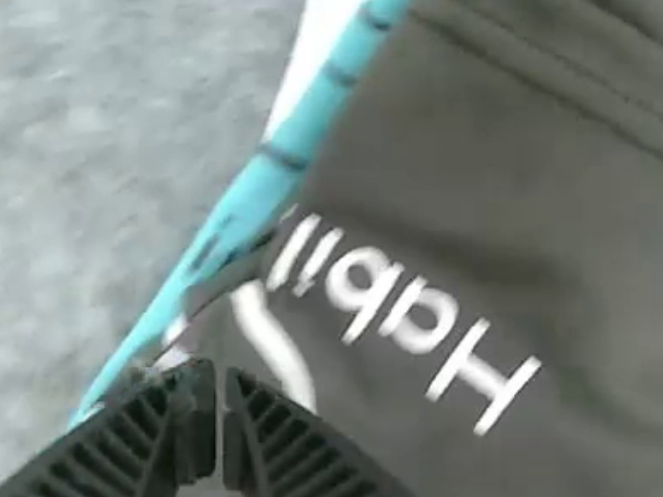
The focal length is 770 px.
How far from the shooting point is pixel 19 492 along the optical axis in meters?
0.092

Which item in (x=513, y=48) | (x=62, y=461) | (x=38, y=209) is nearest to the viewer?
(x=62, y=461)

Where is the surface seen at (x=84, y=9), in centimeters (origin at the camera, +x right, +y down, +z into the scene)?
(-6.3, -6.1, 19.4)

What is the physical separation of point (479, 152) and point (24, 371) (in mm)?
133

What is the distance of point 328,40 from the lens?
186mm

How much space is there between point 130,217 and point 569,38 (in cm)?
11.6

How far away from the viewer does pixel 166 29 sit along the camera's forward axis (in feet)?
0.652

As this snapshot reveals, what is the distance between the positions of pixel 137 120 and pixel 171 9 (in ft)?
0.098

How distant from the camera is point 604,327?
0.177 metres

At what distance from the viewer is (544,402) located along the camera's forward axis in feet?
0.581

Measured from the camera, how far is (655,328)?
17.8cm

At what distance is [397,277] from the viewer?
0.572ft

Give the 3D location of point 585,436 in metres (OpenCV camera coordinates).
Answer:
(0.057, 0.042, 0.178)

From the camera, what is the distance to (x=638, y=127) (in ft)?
0.578

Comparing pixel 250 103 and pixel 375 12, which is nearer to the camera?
pixel 375 12

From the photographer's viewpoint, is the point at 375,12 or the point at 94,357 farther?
the point at 94,357
